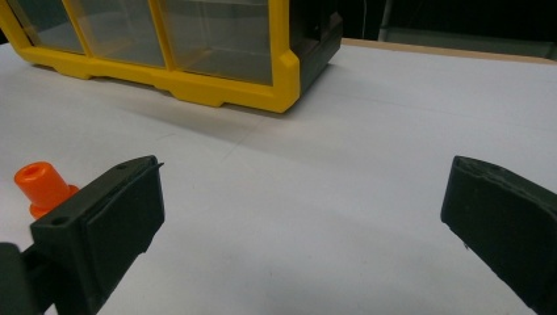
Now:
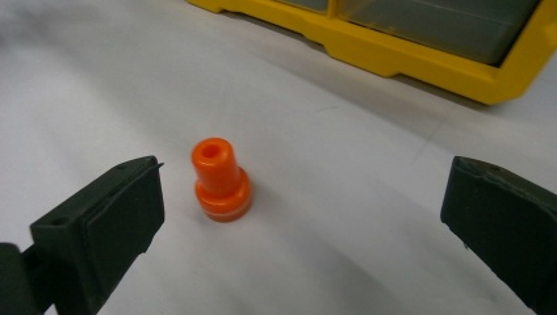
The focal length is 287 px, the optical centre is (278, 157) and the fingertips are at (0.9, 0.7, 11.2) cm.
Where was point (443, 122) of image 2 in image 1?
[252, 130]
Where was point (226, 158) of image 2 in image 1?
[45, 173]
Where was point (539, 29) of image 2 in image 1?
[277, 58]
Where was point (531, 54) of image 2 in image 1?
[281, 74]
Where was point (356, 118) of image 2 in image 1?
[188, 139]
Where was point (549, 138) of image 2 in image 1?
[322, 128]
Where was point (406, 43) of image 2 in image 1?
[222, 80]
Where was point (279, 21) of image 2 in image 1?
[134, 78]
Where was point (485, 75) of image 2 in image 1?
[268, 93]
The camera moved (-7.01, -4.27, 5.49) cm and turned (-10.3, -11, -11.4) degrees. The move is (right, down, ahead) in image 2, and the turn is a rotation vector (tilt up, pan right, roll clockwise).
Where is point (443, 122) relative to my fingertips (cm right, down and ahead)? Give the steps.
In image 1: (252, 130)
Lens distortion: small
With the camera's turn undone = (252, 130) rotated by (10.3, 11, 11.4) degrees = (318, 77)
Parallax in x = 318 - 443 = -125 px
Pixels from centre = 318 - 278 = 40 px
Depth = (focal length · move right - pixels from centre · move ahead) / parallax = (287 · (-7.01) - 40 · 5.49) / (-125) = (-2011.87 - 219.6) / (-125) = -2231.47 / (-125) = 17.9 cm
Right of the camera ≈ 10.5 cm
Down from the camera ≈ -2.2 cm
Offset = (right, down, depth) - fingertips = (10.5, -2.2, 17.9) - (0.9, 0.7, 11.2) = (9.6, -2.9, 6.7) cm
Between the fingers? no
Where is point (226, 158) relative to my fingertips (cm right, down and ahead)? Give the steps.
In image 1: (45, 173)
Lens distortion: small
With the camera's turn undone = (45, 173) rotated by (10.3, 11, 11.4) degrees = (128, 86)
Parallax in x = 128 - 226 = -98 px
Pixels from centre = 128 - 278 = -150 px
Depth = (focal length · move right - pixels from centre · move ahead) / parallax = (287 · (-7.01) - (-150) · 5.49) / (-98) = (-2011.87 - (-823.5)) / (-98) = -1188.37 / (-98) = 12.1 cm
Right of the camera = (x - centre x) · depth / focal length = (226 - 278) · 12.1 / 287 = -2.2 cm
Down from the camera = (y - centre y) · depth / focal length = (158 - 157) · 12.1 / 287 = 0.0 cm
Offset = (right, down, depth) - fingertips = (-2.2, 0.0, 12.1) - (0.9, 0.7, 11.2) = (-3.1, -0.7, 0.9) cm
Between the fingers? maybe
